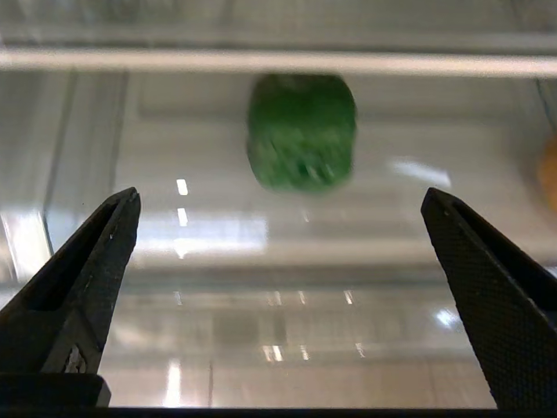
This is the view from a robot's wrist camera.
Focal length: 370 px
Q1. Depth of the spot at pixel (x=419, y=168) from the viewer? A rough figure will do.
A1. About 0.30 m.

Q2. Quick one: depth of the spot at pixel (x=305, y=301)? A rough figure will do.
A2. About 0.31 m from the camera.

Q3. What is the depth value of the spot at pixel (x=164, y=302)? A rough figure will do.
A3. 0.30 m from the camera.

